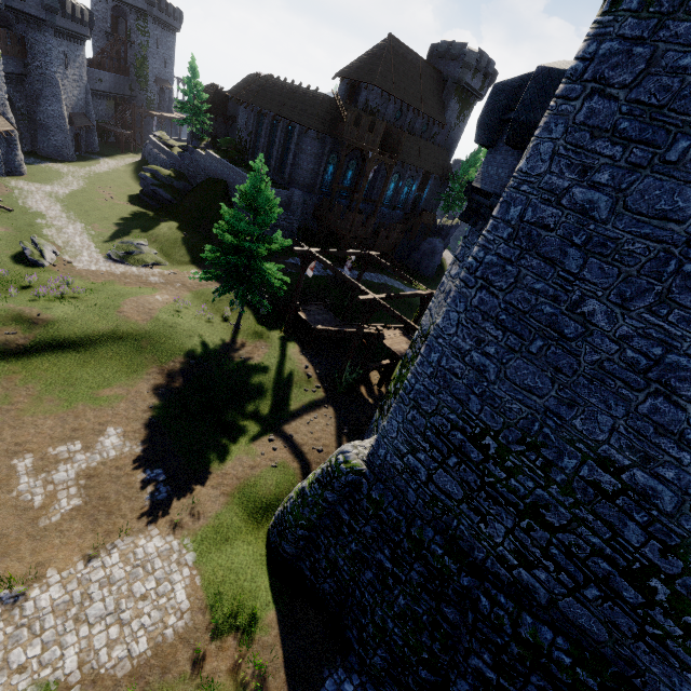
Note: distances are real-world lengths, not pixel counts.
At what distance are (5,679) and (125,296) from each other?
20.5 meters

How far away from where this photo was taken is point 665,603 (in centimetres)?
607

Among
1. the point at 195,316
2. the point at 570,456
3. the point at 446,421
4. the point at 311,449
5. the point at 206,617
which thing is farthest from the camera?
the point at 195,316

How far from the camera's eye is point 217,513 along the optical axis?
44.8 feet

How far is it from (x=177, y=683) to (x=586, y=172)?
15.3 m

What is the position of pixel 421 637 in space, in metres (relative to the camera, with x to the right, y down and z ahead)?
(2.04, 7.84, 9.27)

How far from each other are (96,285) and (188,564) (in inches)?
845

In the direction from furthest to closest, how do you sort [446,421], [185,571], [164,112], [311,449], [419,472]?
[164,112]
[311,449]
[185,571]
[419,472]
[446,421]

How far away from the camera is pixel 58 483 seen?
1307 cm

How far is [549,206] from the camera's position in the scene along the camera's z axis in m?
6.43

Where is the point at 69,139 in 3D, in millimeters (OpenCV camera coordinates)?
(-36578, -27273, 45812)

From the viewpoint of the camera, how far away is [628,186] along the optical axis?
221 inches

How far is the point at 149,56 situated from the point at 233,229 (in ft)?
224

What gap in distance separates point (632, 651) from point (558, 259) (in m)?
7.54

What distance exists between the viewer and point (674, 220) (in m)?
5.29

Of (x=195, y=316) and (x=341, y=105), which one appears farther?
(x=341, y=105)

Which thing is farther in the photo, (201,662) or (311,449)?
(311,449)

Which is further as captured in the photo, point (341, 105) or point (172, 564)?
point (341, 105)

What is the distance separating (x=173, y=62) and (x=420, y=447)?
91.9 m

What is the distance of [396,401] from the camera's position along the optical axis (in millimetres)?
9914

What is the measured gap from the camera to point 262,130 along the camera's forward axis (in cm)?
3928

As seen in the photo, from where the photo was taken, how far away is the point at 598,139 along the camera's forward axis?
228 inches

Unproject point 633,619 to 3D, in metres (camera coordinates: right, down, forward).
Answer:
(5.38, 5.12, 6.46)
